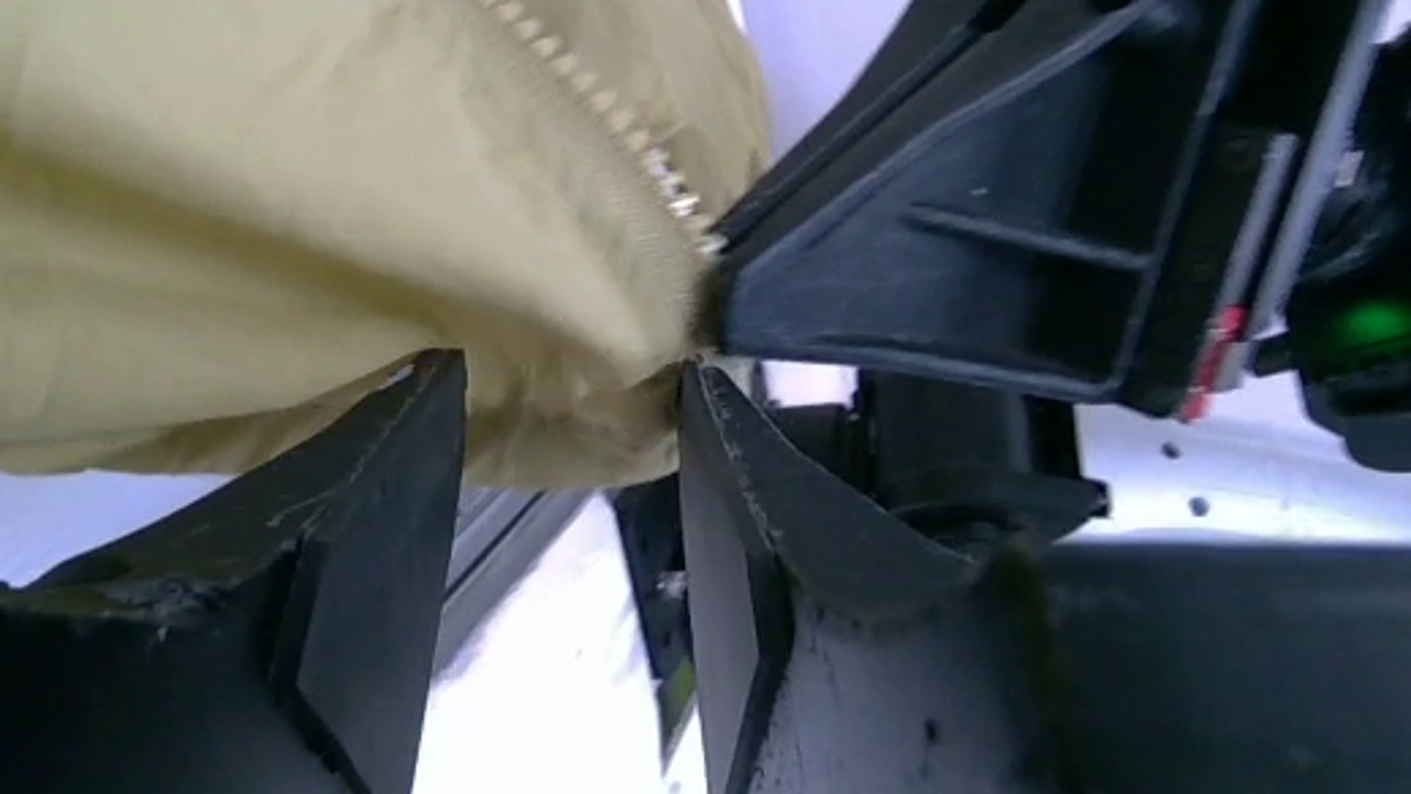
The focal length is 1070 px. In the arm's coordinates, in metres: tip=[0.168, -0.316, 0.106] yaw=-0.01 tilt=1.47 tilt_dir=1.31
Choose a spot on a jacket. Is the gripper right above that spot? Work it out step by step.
Jacket: at (148, 12)
Going straight down, the gripper lands at: (562, 384)
Gap right in the image ≈ -0.053 m
Gap up in the image ≈ 0.037 m
Image right, in the arm's axes = (cos(yaw), sin(yaw)) = (cos(-0.01), sin(-0.01)) = (1.000, -0.010)
Image up, in the arm's axes = (-sin(yaw), cos(yaw)) = (0.010, 1.000)
Move = gap right × image right + gap up × image up = -0.053 × (1.000, -0.010) + 0.037 × (0.010, 1.000) = (-0.053, 0.038) m
Goal = tip + move = (0.168, -0.316) + (-0.053, 0.038) = (0.115, -0.278) m
Length of the move = √((-0.053)² + 0.038²) = 0.065 m
Lined up (within 0.02 m)? 0.065 ≥ 0.02, so no
